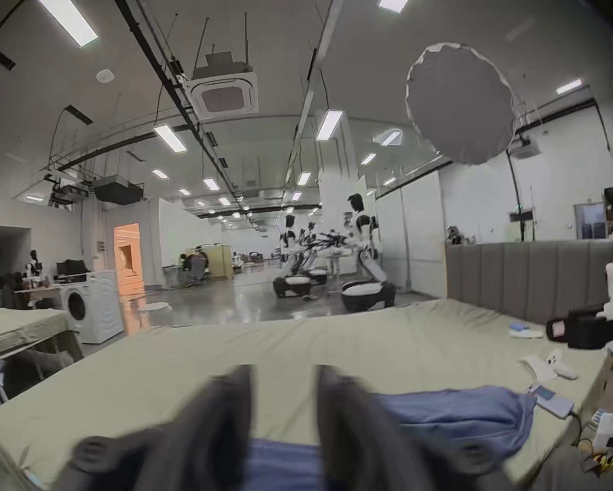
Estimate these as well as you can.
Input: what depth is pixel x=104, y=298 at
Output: About 185.8 cm.
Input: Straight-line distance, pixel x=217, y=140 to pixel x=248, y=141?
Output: About 110.2 cm.
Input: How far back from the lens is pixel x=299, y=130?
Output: About 592.0 cm.
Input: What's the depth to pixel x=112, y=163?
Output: About 517.1 cm.
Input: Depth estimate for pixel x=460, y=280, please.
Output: About 117.7 cm.
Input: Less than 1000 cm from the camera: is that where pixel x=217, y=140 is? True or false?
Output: True.
